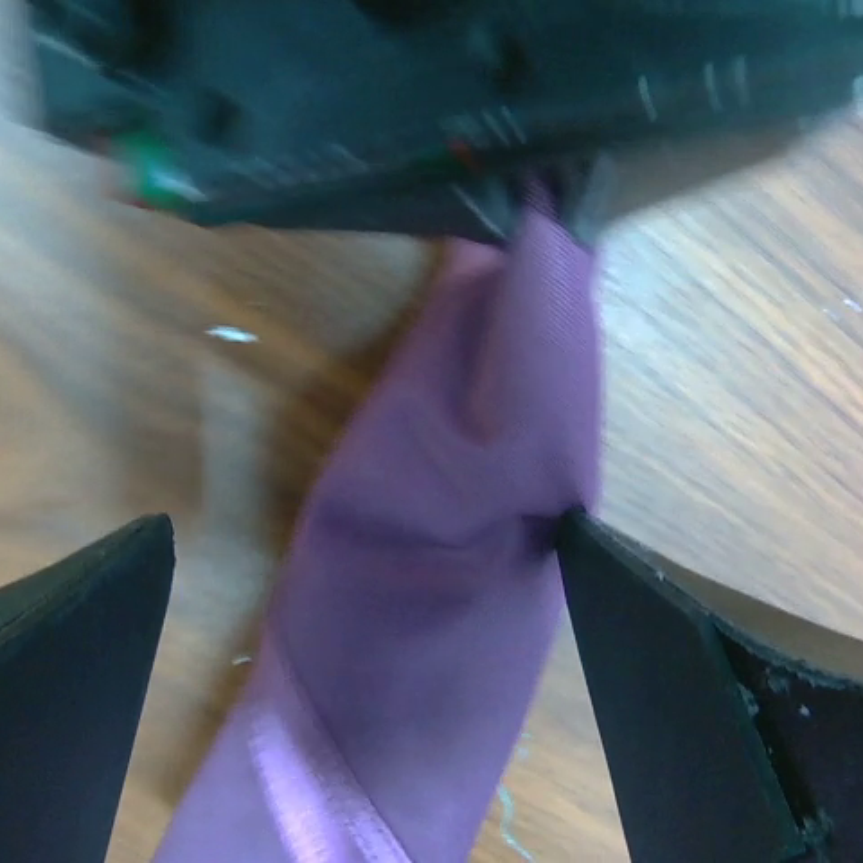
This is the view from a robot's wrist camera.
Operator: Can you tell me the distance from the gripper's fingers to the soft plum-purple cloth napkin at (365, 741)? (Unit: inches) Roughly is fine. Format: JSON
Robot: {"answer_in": 2}
